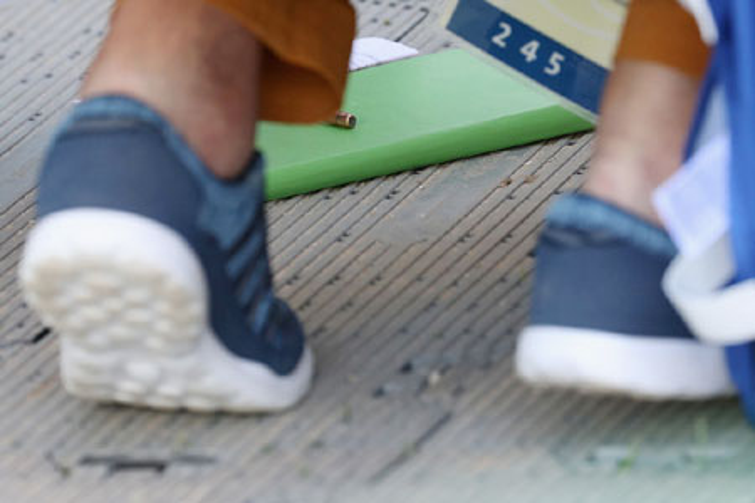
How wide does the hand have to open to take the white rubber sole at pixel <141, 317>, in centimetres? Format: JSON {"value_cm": 9.1}
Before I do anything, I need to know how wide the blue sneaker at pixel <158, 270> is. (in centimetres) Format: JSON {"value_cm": 12.1}
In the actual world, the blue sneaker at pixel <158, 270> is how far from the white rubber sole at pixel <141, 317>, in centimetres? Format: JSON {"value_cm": 3.4}
